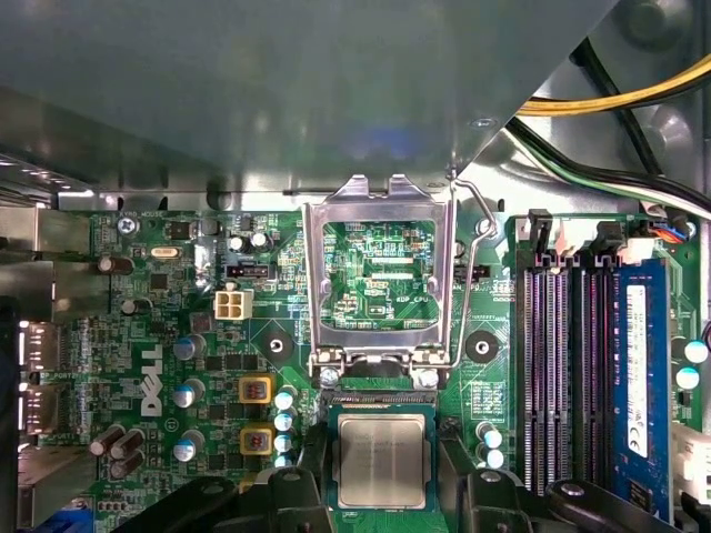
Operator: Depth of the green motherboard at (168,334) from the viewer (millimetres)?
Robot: 162 mm
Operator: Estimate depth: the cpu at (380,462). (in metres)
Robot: 0.150 m
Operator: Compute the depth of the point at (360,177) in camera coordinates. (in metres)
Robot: 0.134 m
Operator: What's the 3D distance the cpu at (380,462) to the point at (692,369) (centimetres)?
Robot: 11.3 cm
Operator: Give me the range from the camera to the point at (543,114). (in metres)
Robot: 0.137 m
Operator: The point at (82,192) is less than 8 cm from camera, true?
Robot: no
